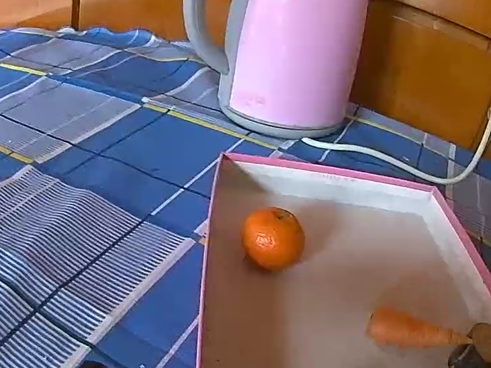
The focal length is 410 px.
[request] An arrow drawn on the photo from the carrot to the pink kettle points which way horizontally, right or left?
(A) right (B) left
[reply] (B) left
[request] Should a gripper that must stay clear of the carrot avoid moving left from the bigger orange at (272, 233), as seen by the camera?
(A) yes (B) no
[reply] (B) no
[request] If fog creeps into the image from the top edge, which of the pink kettle or the bigger orange at (272, 233) is swallowed first?
(A) the pink kettle (B) the bigger orange
[reply] (A) the pink kettle
[request] Would it be wrong to call the pink kettle the smaller one compared with the bigger orange at (272, 233)?
(A) yes (B) no
[reply] (A) yes
[request] Which would less easily pass through a narrow gap, the bigger orange at (272, 233) or the pink kettle?
(A) the bigger orange (B) the pink kettle
[reply] (B) the pink kettle
